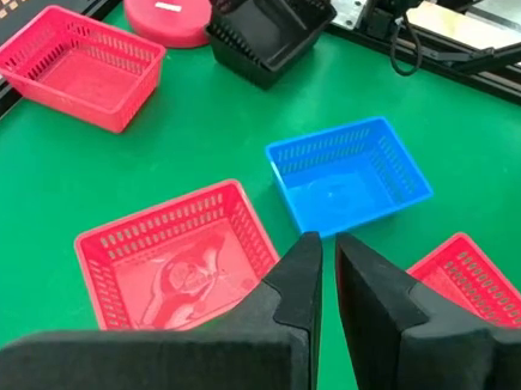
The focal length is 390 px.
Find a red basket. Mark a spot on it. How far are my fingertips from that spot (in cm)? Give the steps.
Where the fingertips would meet: pixel (329, 249), depth ≈ 11.0 cm
Red basket: pixel (176, 256), depth ≈ 38.7 cm
Ahead = object depth − fingertip depth = 38.7 − 11.0 = 27.7 cm
Right of the fingertips ≈ -12.6 cm
Down from the fingertips ≈ 5.6 cm
Straight-line distance = √(ahead² + right² + down²) = √(27.7² + (-12.6)² + 5.6²) = 30.9 cm
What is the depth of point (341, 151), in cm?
46.5
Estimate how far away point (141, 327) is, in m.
0.350
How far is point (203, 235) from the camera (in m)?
0.402
